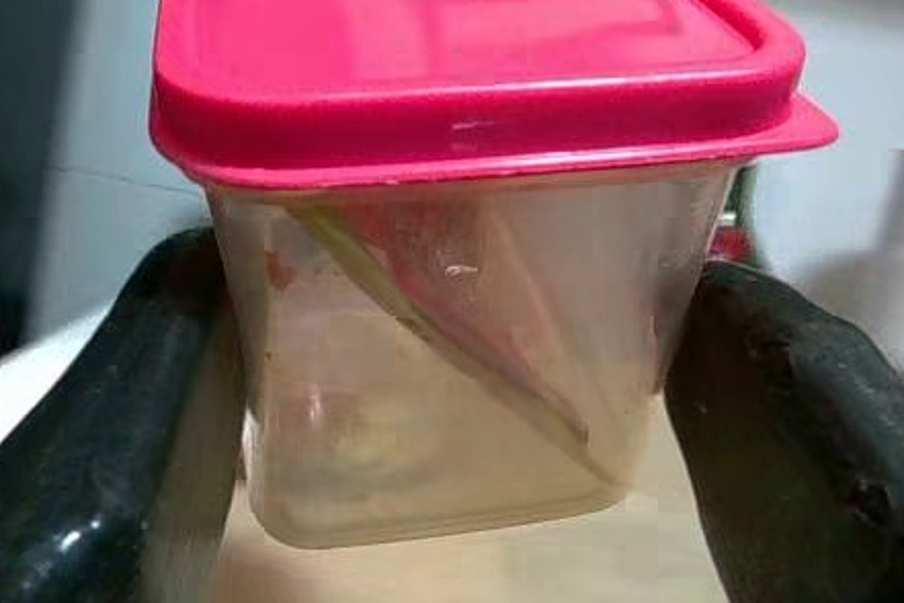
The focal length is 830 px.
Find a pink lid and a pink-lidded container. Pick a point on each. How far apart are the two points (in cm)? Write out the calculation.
Pink lid: pixel (525, 21), depth: about 8.2 cm
Pink-lidded container: pixel (466, 109), depth: about 6.8 cm
Difference across the image: about 1.3 cm
Depth difference = 8.2 - 6.8 = 1.4 cm
Distance = sqrt(difference across the image^2 + depth difference^2) = sqrt(1.3^2 + 1.4^2) = 1.9 cm
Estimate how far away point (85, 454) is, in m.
0.06
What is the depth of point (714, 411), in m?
0.09
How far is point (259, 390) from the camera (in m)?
0.09
